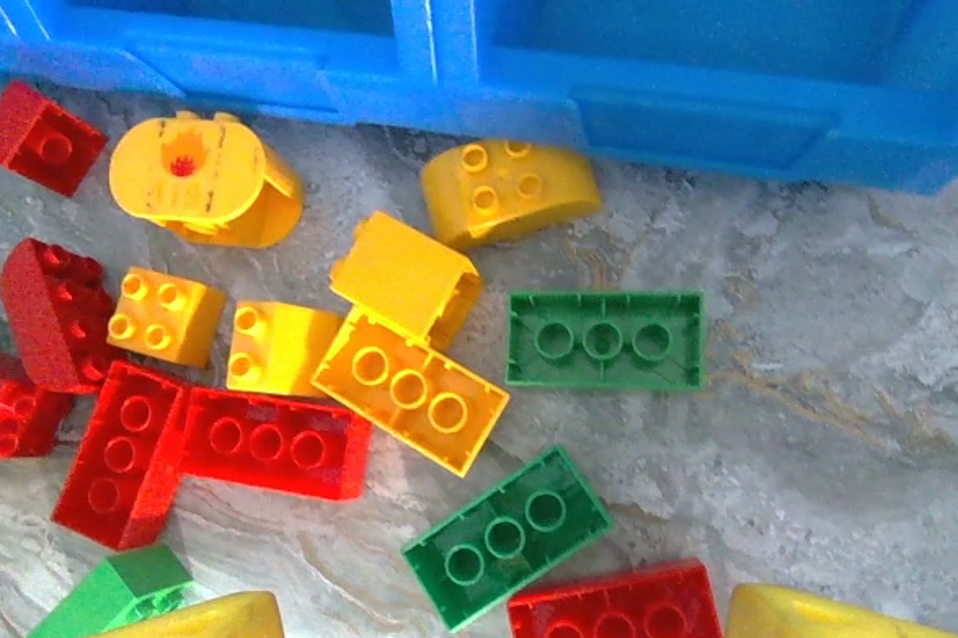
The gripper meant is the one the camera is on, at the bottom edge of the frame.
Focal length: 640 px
How far must the end effector move forward until its tips are level with the slanted green brick at x=134, y=586?
a: 0.046 m
b: 0.099 m
Answer:
b
Am I to the right of the slanted green brick at x=134, y=586, meaning I should slide left?
a: Yes
b: No
Answer:
a
Need to know: does aligning with the yellow brick at x=167, y=314 require a leftward move of the jaws?
a: No
b: Yes
Answer:
b
How far ahead of your fingertips is the yellow brick at x=167, y=314, counting only the way the gripper faces?
a: 0.341 m
b: 0.157 m
c: 0.739 m
d: 1.600 m
Answer:
b
